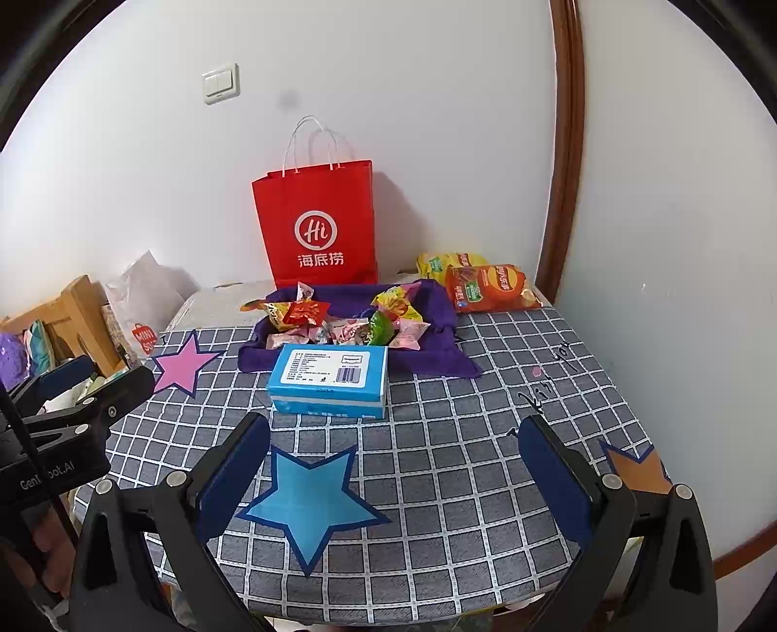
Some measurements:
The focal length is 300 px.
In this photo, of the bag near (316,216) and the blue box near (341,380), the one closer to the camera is the blue box.
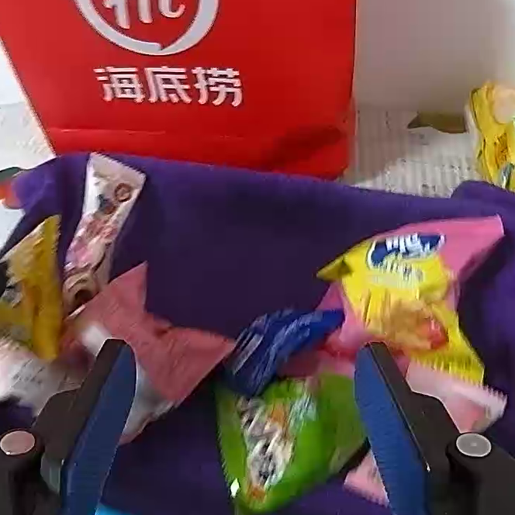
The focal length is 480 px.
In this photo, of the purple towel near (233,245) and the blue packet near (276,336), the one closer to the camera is the blue packet.
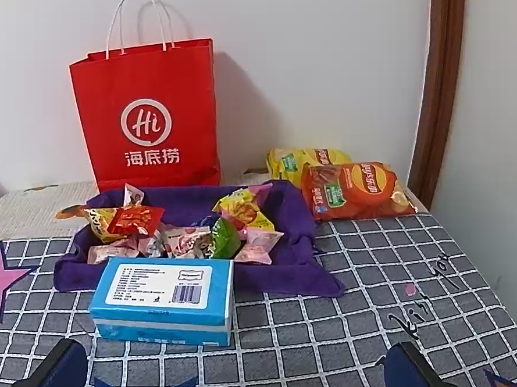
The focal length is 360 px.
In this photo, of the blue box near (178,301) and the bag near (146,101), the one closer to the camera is the blue box.
